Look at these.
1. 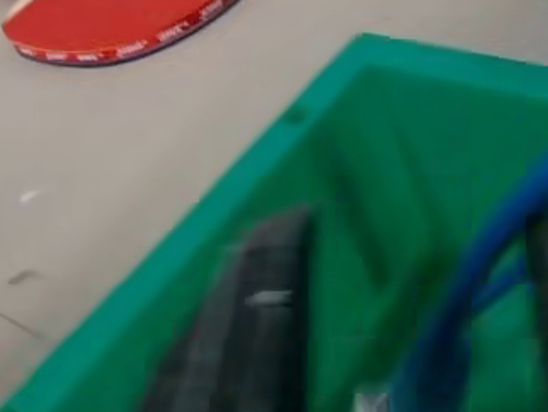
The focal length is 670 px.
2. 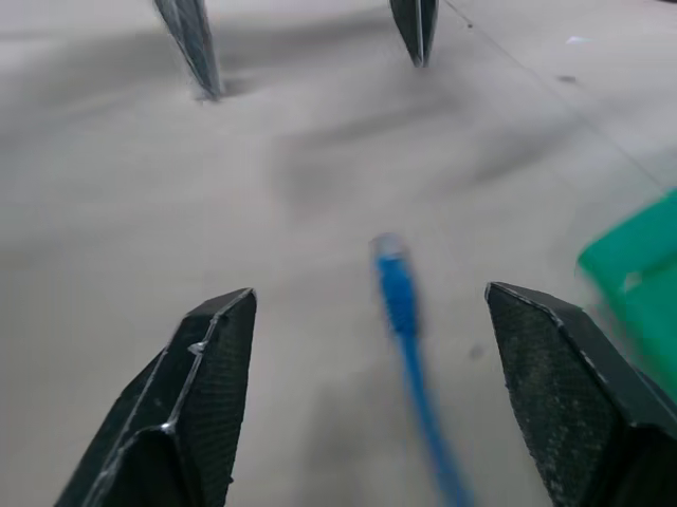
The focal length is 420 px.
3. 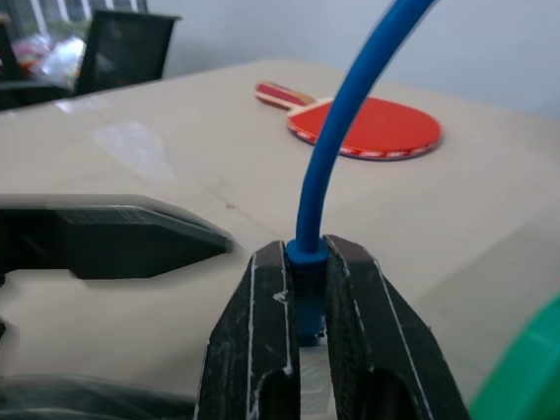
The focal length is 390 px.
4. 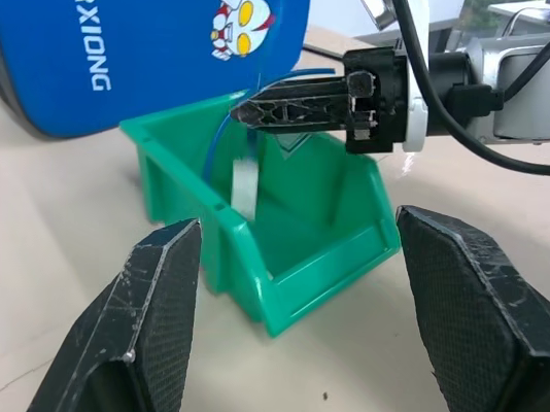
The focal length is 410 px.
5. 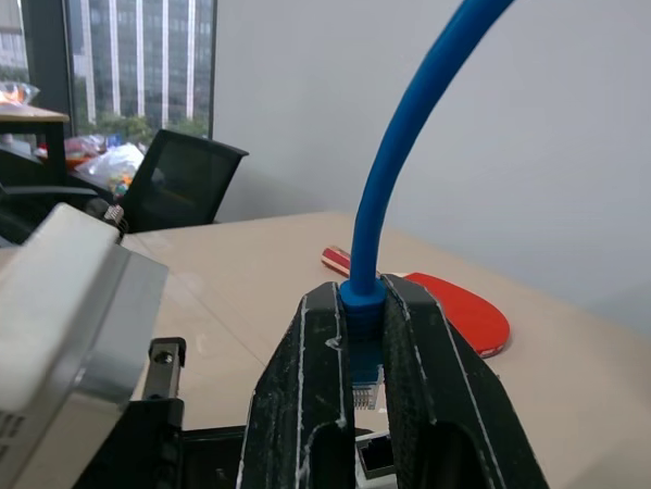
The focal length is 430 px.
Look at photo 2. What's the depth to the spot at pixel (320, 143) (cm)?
19.4 cm.
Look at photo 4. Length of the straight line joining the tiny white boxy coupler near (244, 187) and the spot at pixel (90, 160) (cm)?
16.1 cm.
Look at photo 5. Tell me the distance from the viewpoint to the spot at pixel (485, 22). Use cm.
6.4 cm.
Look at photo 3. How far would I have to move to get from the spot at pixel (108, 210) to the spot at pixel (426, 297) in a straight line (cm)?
15.9 cm.
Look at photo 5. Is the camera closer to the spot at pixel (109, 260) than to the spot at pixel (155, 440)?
Yes.
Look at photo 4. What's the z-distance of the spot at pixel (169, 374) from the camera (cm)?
7.1 cm.
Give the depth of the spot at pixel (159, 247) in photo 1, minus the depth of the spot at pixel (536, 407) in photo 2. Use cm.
7.2 cm.
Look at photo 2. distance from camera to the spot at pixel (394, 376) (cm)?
12.2 cm.
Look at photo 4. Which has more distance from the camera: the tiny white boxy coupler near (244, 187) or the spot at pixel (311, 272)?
The tiny white boxy coupler near (244, 187).
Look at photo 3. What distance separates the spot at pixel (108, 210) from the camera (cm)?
11.1 cm.
